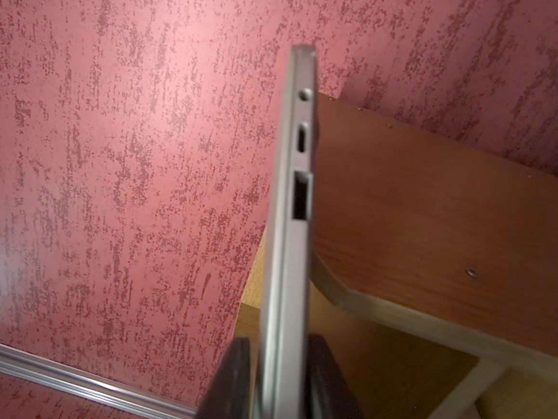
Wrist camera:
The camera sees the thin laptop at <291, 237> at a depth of 84 mm.
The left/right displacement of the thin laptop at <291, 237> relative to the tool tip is 4 mm right.
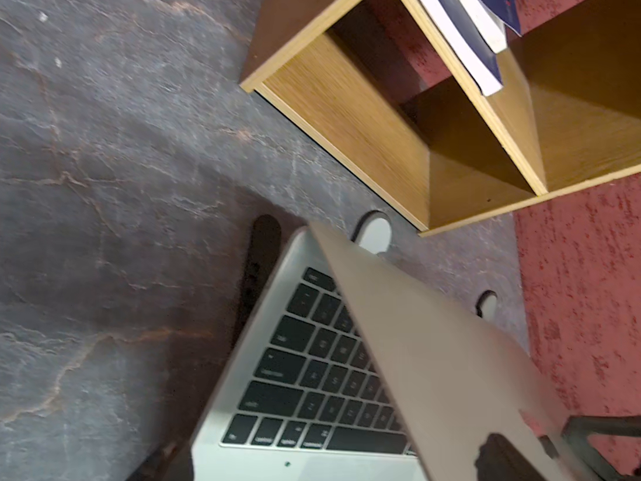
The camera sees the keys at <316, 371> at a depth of 238 mm.
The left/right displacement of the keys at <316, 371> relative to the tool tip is 10 mm left.
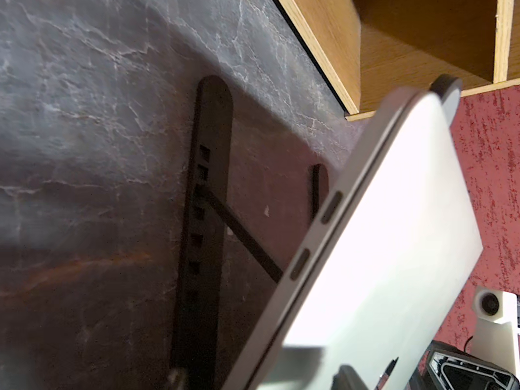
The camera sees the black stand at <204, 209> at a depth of 186 mm.
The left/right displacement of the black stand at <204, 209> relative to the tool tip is 31 mm left.
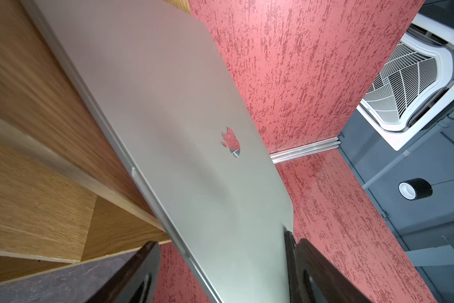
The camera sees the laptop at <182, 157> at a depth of 114 mm.
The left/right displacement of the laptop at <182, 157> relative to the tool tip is 30 mm left.
